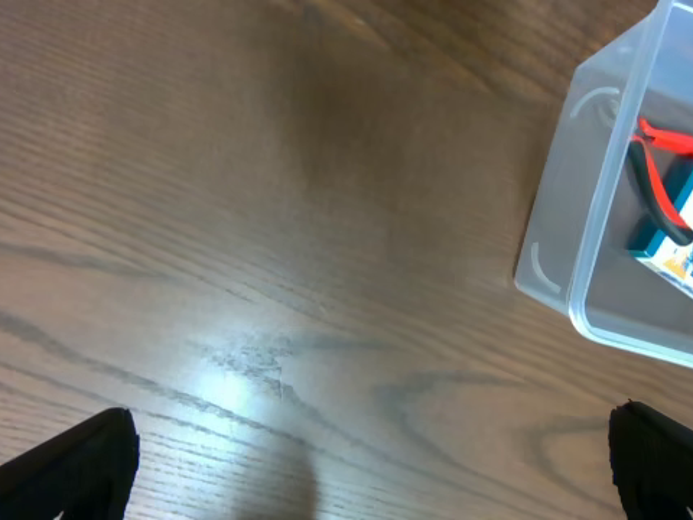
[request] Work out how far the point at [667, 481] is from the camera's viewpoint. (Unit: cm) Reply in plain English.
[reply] The point at [667, 481] is at a depth of 7.3 cm.
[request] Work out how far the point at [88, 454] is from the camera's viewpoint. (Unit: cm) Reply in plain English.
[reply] The point at [88, 454] is at a depth of 8.4 cm.
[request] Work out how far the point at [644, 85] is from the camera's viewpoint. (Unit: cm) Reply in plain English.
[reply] The point at [644, 85] is at a depth of 21.8 cm.
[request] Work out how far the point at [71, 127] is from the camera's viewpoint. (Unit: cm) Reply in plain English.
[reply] The point at [71, 127] is at a depth of 28.5 cm.
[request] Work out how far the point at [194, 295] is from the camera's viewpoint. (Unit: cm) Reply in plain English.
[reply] The point at [194, 295] is at a depth of 29.9 cm.
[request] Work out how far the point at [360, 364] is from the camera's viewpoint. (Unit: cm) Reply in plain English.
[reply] The point at [360, 364] is at a depth of 31.2 cm.
